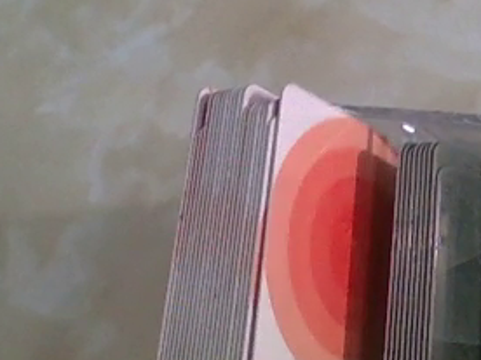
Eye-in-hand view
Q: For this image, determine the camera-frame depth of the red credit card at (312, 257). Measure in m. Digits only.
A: 0.124
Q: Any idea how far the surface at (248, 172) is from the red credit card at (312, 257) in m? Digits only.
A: 0.019
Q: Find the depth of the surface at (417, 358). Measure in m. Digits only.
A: 0.121
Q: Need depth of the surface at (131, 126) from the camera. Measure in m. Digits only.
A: 0.230
